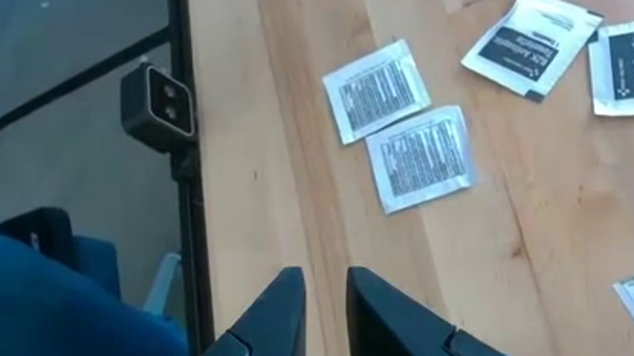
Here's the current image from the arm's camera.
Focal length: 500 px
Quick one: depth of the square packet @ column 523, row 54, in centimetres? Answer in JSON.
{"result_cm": 27.0}
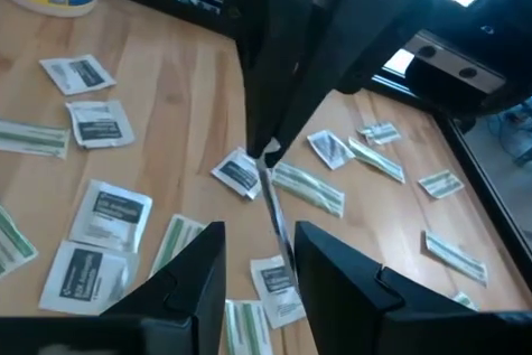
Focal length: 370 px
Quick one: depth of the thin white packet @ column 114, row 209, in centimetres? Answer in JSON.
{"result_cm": 29.2}
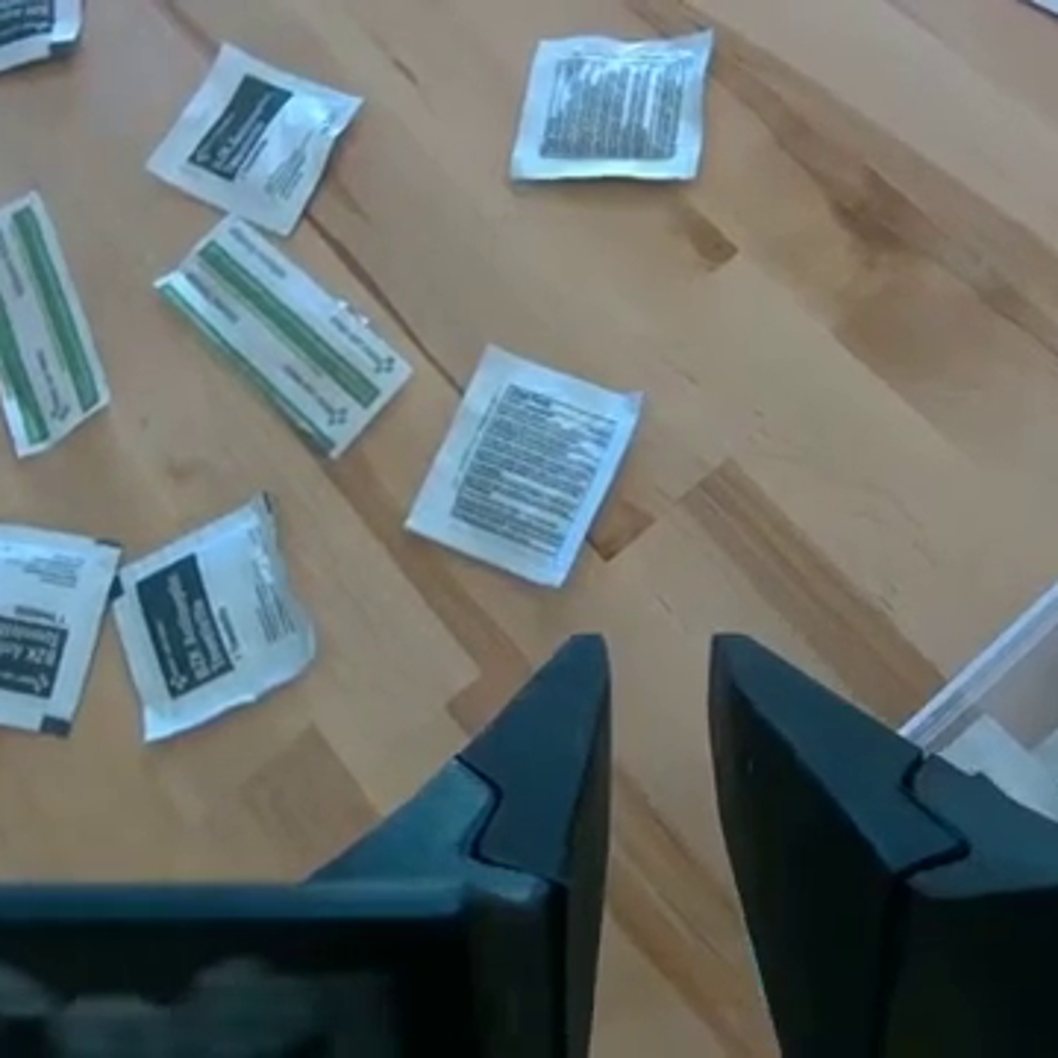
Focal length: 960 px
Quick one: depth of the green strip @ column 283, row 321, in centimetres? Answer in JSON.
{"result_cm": 28.9}
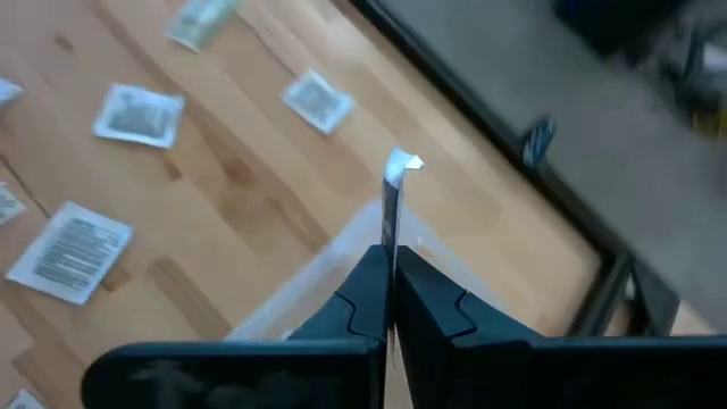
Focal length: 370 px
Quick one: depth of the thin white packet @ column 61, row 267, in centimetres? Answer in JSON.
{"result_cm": 23.6}
